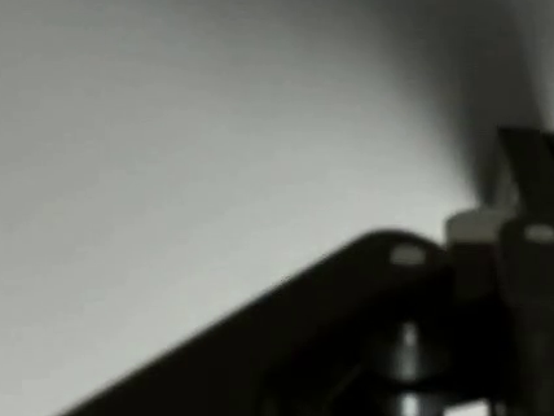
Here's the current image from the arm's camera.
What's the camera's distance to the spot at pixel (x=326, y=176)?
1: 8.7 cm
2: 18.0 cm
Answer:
2: 18.0 cm
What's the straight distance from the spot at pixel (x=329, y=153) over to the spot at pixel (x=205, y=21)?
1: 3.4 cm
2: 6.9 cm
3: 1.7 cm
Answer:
1: 3.4 cm
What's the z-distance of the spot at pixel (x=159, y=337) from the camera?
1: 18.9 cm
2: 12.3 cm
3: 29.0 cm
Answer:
1: 18.9 cm
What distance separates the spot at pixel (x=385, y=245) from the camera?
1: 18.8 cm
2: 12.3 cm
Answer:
2: 12.3 cm
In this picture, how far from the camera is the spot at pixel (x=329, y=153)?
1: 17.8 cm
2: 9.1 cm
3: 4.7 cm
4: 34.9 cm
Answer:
1: 17.8 cm
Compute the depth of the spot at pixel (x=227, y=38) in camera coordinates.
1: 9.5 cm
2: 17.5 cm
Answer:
2: 17.5 cm
